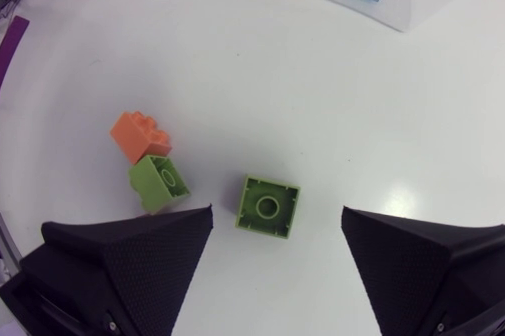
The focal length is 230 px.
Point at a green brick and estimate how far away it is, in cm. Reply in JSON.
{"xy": [270, 196], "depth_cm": 13.1}
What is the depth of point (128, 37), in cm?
15.4
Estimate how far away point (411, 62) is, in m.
0.157
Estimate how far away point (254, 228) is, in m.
0.125
